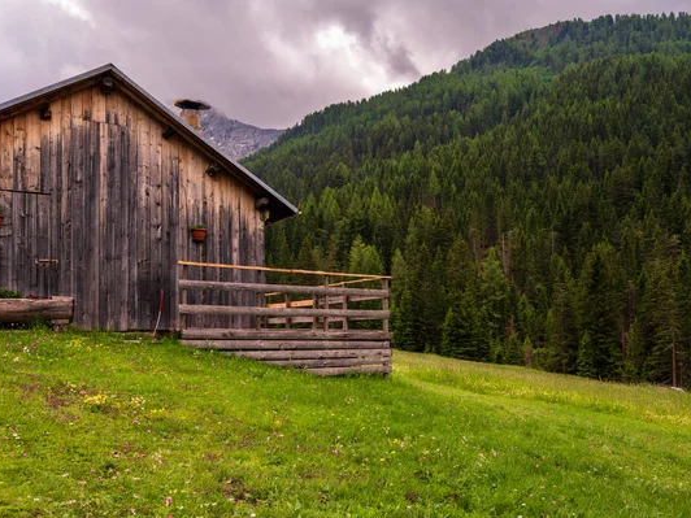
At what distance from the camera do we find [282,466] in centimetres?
801

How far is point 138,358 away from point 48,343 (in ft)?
7.00

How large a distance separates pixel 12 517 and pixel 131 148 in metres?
13.7

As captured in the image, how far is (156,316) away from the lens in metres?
17.0

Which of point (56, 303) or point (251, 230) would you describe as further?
point (251, 230)

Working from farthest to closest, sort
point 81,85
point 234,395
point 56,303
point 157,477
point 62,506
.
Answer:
point 81,85, point 56,303, point 234,395, point 157,477, point 62,506

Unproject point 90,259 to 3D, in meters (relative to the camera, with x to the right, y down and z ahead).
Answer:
(-7.73, 0.00, 16.13)

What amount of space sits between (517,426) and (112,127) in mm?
14830

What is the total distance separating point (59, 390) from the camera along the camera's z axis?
31.5 ft

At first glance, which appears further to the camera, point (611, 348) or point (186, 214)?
point (611, 348)

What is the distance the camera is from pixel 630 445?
46.6 feet

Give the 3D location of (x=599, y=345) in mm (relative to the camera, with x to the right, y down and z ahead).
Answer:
(31638, 10861, 67904)

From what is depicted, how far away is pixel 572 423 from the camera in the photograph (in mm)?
15916

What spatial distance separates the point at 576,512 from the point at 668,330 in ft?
201

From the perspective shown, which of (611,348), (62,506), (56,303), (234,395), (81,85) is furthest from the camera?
(611,348)

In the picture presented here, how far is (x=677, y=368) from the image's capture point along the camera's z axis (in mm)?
60831

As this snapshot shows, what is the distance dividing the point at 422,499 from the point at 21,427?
19.2 ft

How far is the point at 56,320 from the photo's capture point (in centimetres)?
1418

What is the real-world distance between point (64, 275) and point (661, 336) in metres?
64.6

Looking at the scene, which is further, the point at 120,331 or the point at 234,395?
the point at 120,331

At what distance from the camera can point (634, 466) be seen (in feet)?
39.6

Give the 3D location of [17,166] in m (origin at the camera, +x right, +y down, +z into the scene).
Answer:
(-9.56, -2.68, 15.48)

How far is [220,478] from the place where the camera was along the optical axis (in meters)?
7.35
